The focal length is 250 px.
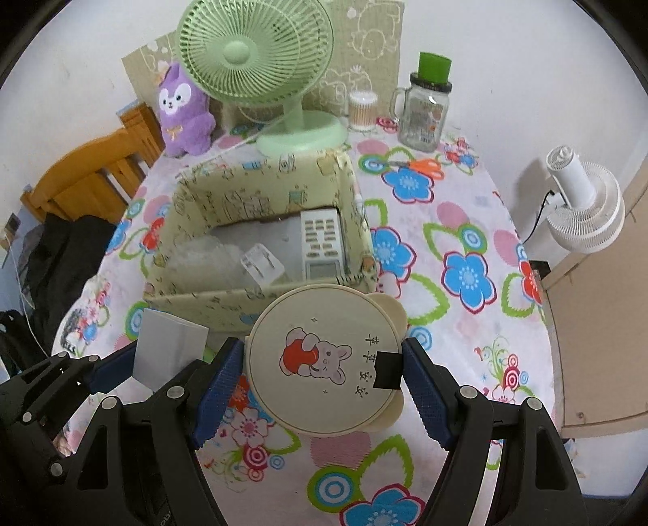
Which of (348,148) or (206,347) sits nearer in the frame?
(206,347)

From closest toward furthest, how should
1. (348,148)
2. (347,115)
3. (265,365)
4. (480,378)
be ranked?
(265,365) → (480,378) → (348,148) → (347,115)

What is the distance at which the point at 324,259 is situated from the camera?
0.26 metres

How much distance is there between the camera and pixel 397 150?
392 millimetres

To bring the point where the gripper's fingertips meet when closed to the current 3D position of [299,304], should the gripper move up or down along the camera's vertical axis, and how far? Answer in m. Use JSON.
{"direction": "up", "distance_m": 0.023}

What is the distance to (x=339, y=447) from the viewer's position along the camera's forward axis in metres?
0.20

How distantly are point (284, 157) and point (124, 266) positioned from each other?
12.36 inches

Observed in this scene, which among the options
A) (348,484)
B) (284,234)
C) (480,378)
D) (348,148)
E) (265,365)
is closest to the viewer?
(265,365)

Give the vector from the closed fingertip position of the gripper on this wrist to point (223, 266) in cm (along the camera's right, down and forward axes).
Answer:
(-8.8, -4.5, 7.8)

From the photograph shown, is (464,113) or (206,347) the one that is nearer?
(206,347)

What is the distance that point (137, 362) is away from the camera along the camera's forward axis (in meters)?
0.11

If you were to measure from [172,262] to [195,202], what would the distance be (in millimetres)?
97

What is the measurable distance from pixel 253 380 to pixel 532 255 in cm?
139.9

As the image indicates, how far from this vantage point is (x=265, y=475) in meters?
0.18

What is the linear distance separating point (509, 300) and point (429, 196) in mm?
187

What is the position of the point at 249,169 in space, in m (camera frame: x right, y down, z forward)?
(-0.078, -0.114, 0.241)

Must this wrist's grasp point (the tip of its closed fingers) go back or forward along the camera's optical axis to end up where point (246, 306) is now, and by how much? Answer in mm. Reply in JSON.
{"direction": "forward", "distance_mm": 54}

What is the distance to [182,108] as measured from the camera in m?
0.34

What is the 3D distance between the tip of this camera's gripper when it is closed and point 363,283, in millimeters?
60

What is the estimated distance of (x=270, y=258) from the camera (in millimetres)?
223

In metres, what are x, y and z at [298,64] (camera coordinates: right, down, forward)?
(-0.028, -0.249, 0.213)

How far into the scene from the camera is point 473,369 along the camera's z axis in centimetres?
22.1

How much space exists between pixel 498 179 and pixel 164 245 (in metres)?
0.81

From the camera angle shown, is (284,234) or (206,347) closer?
(206,347)

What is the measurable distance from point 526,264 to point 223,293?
38.4 centimetres

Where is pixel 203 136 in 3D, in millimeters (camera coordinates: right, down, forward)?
(-241, -286, 408)

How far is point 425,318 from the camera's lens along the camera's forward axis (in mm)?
252
